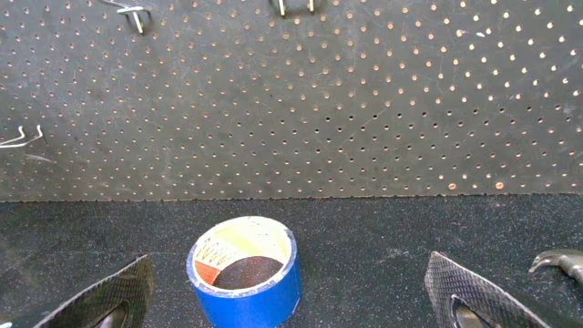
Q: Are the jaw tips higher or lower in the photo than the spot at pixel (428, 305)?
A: Higher.
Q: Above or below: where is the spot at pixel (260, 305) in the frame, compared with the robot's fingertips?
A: Below.
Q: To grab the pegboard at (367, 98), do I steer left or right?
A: right
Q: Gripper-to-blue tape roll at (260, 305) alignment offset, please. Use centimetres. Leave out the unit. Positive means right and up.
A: [-2.4, -12.0]
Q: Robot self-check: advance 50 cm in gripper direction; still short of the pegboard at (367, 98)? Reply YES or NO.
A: NO.
